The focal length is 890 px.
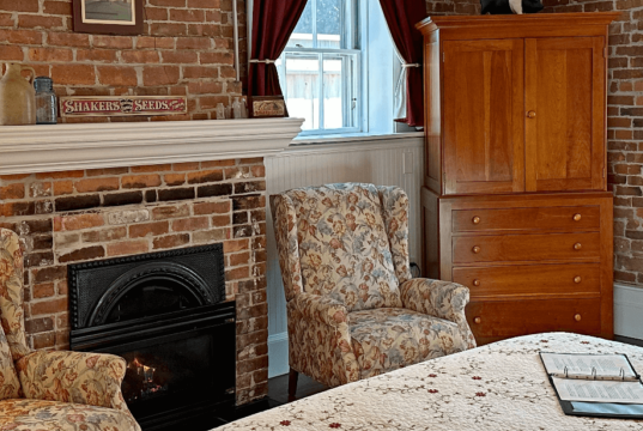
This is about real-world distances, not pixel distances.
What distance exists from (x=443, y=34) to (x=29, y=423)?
3.35m

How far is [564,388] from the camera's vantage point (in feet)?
8.40

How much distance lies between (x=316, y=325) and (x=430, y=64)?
2046 millimetres

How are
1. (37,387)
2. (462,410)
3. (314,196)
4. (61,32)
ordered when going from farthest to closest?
1. (314,196)
2. (61,32)
3. (37,387)
4. (462,410)

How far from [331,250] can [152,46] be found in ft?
4.48

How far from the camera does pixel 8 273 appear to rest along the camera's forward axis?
11.3 feet

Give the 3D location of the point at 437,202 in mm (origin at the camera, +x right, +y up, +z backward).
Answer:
(700, 76, -5366)

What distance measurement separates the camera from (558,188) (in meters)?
5.34

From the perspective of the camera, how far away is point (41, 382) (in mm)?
3286

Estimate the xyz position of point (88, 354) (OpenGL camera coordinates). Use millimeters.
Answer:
(-855, -511, -3282)

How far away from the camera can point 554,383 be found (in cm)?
261

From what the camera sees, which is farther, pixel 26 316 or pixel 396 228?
pixel 396 228

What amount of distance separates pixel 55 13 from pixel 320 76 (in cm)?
207

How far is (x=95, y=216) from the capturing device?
13.0 ft

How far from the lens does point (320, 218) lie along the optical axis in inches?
184

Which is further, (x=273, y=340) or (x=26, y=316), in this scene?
(x=273, y=340)

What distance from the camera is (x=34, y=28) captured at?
12.5ft

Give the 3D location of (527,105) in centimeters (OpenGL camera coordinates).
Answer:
(122, 65, -527)

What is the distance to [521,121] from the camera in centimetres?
528

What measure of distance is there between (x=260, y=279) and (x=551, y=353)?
2.03 m

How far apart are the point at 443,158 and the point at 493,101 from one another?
45 centimetres

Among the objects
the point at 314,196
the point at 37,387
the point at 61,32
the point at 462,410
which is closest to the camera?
the point at 462,410

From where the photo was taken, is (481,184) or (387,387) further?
(481,184)
